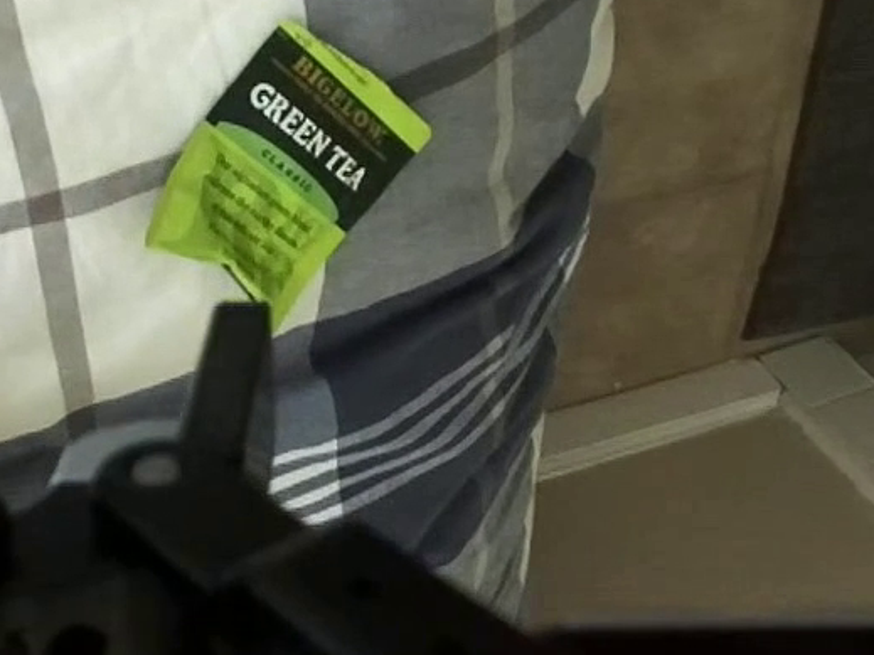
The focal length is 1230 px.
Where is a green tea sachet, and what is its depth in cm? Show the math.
Position in the image: (305, 140)
Opposite edges: (208, 260), (363, 70)
Size in the image = sqrt((363 - 208)^2 + (260 - 70)^2) = 245 px
Real size ≈ 7.0 cm
Depth = focal length * real size / size in the image = 1230 * 7.0 / 245 = 35.1 cm
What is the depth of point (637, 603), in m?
1.411
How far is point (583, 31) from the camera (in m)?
0.444
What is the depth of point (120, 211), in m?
0.338
